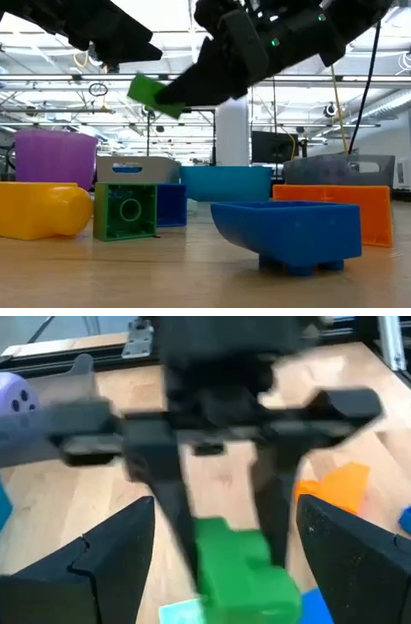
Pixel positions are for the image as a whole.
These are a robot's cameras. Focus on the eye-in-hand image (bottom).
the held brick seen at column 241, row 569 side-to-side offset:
right: 0.4 inches
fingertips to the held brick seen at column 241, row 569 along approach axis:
0.3 inches
